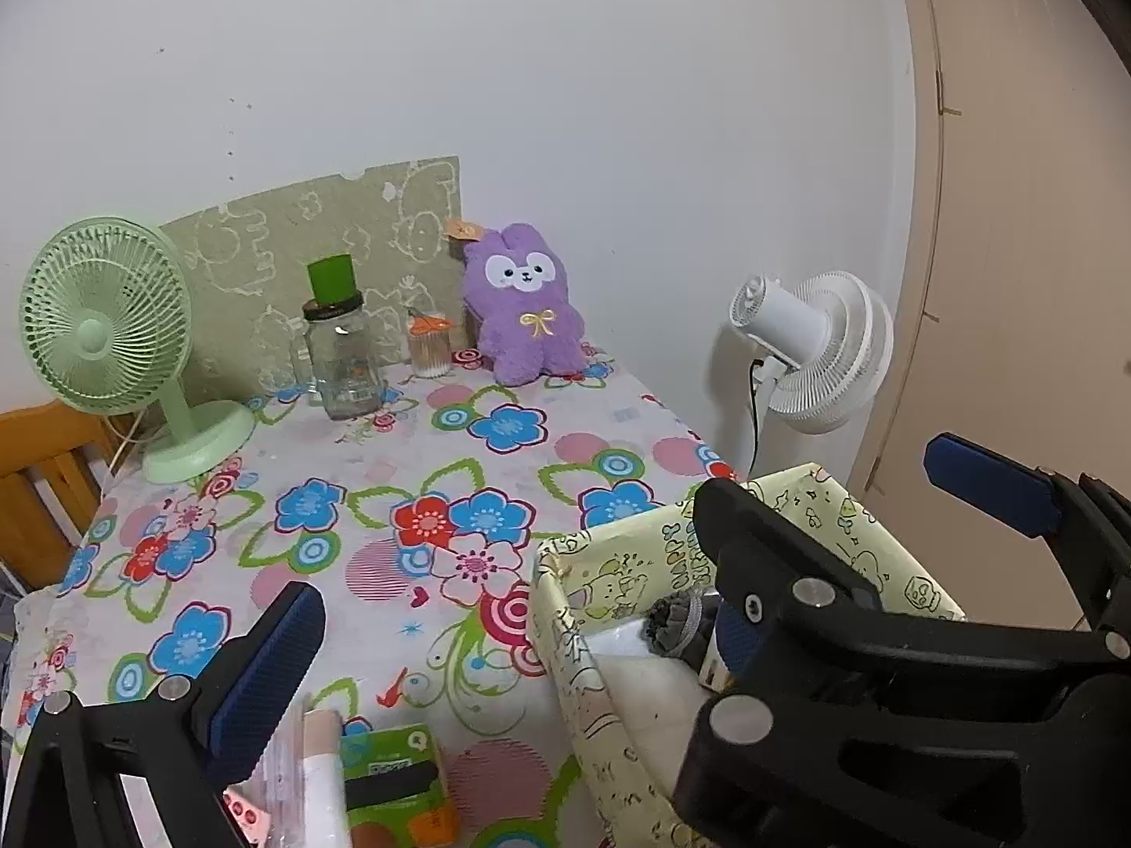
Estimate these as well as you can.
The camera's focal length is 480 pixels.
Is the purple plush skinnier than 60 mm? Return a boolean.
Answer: False
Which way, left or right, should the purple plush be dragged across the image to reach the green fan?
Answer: Left
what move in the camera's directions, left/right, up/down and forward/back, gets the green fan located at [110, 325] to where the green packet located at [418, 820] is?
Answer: Right by 335 mm, down by 296 mm, back by 142 mm
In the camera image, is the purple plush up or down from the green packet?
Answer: Up
